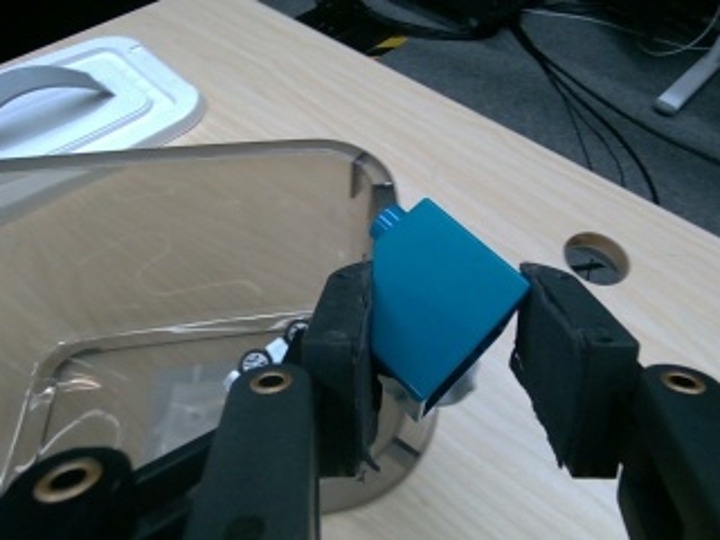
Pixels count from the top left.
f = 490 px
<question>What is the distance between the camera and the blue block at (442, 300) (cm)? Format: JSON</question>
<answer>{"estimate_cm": 9.2}</answer>
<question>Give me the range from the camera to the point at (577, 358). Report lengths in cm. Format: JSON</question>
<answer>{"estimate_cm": 7.1}</answer>
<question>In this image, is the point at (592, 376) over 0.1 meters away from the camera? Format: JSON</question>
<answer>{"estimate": false}</answer>
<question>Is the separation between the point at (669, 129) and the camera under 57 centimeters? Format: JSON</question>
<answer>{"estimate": false}</answer>
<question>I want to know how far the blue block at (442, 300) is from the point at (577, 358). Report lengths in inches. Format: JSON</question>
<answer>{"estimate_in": 1.1}</answer>
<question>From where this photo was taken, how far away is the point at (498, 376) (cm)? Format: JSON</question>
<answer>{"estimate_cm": 30.2}</answer>
